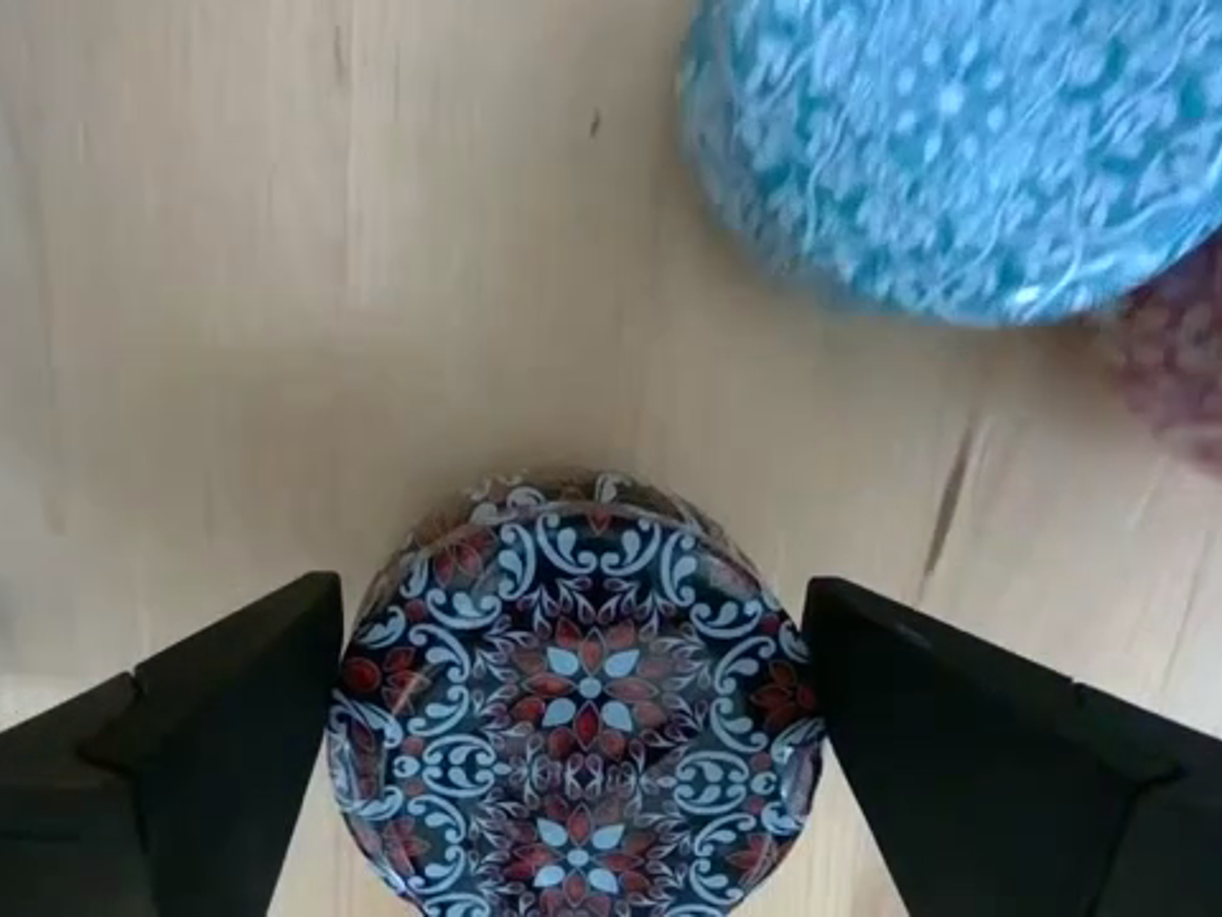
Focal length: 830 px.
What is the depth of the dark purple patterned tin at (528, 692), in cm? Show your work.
Physical span: about 5.7 cm
Edge pixels: (332, 692), (813, 692)
Span in the image = 813 - 332 = 481 px
Distance from the camera = focal length * physical span / span in the image = 830 * 5.7 / 481 = 9.8 cm
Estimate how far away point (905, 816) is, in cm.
8.4
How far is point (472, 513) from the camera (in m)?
0.10
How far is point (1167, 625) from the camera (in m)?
0.13
